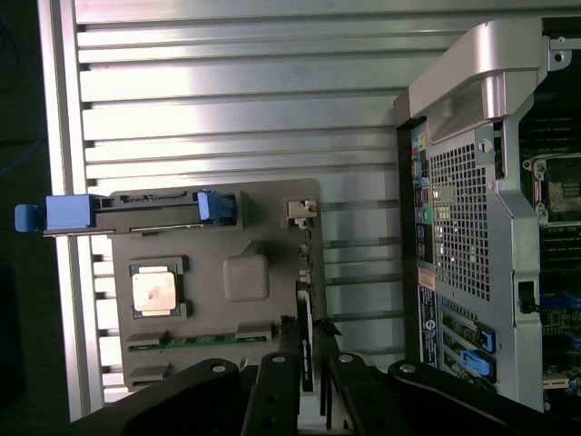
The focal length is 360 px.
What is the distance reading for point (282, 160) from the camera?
377 millimetres

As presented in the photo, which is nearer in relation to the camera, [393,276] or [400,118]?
[400,118]

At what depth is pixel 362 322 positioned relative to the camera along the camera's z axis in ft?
1.256

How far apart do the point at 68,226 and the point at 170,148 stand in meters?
0.178

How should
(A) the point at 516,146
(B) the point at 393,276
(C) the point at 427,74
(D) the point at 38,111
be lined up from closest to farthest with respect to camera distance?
(A) the point at 516,146 < (C) the point at 427,74 < (B) the point at 393,276 < (D) the point at 38,111

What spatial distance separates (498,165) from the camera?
0.230 meters

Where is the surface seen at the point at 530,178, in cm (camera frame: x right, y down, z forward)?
(24.9, -4.5, 36.5)

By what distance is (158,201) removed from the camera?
22.2 cm

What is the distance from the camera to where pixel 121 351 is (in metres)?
0.369

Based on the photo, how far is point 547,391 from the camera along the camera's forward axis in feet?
1.219

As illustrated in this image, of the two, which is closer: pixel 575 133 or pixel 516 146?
pixel 516 146

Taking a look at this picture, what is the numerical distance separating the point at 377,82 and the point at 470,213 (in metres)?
0.186

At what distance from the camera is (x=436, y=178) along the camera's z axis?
1.037 feet

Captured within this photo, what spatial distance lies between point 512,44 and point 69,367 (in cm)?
48.1

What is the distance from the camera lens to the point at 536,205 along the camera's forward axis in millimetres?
366

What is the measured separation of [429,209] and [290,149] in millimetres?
151

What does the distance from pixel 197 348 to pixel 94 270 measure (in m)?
0.139

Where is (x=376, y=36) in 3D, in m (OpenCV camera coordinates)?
(0.091, -0.196, 0.374)

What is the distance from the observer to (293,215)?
254 millimetres

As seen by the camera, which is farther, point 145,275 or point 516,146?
point 145,275

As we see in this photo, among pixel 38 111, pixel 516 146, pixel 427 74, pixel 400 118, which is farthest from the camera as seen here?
pixel 38 111

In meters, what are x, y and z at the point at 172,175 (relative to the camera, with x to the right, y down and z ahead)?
(-0.124, -0.049, 0.375)

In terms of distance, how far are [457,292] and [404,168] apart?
0.448ft
